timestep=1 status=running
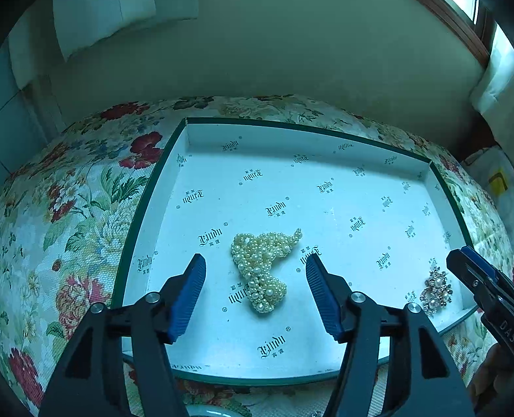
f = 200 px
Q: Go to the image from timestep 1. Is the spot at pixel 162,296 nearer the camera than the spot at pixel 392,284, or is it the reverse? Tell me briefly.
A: The spot at pixel 162,296 is the nearer one.
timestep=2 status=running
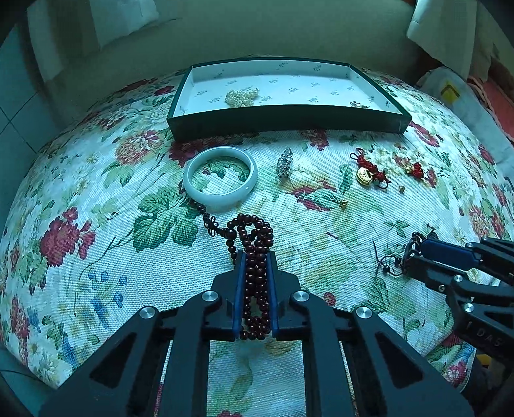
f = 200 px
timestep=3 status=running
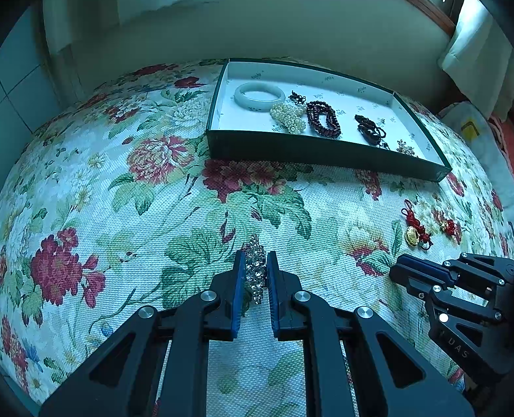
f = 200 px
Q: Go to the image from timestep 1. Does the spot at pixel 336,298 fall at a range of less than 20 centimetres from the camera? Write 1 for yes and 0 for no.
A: 1
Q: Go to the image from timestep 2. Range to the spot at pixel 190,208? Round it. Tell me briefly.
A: The depth is 17 centimetres.
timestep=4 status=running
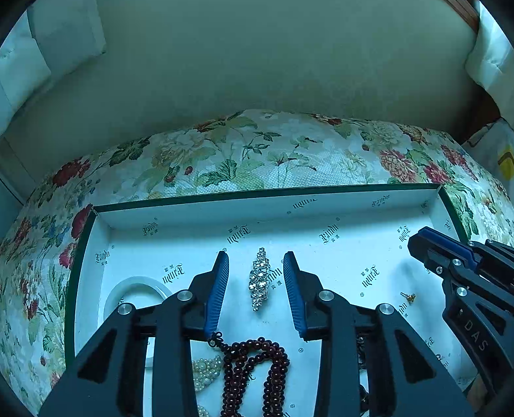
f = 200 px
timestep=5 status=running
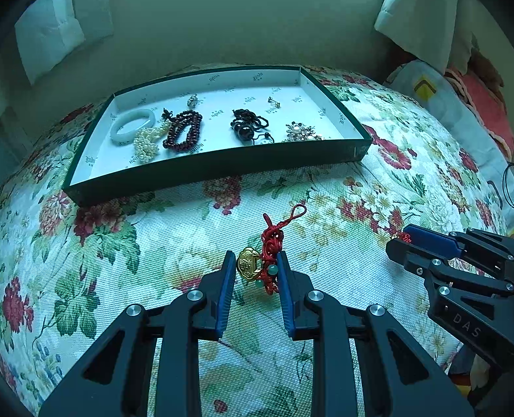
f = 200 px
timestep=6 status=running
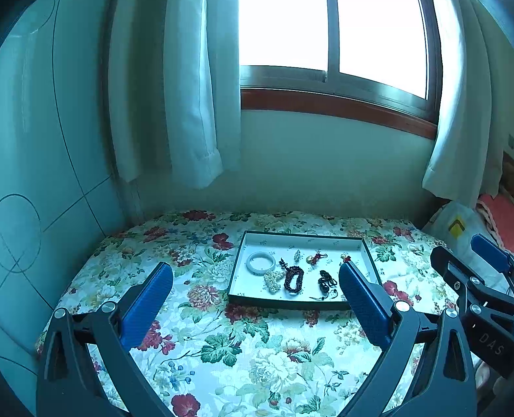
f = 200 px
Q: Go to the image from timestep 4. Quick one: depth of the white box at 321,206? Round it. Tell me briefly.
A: The camera is 15 centimetres from the white box at 321,206.
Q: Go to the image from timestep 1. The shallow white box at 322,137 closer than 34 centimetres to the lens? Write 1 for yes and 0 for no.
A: 1
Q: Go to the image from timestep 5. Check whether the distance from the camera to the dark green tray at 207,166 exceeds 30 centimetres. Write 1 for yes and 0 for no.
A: 0
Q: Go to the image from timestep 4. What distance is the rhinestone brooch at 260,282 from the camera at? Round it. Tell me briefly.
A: 13 centimetres from the camera.
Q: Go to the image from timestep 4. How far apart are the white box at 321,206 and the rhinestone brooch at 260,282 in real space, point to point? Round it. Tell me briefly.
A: Approximately 7 centimetres.
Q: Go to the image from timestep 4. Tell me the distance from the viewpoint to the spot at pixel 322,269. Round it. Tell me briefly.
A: Approximately 14 centimetres.
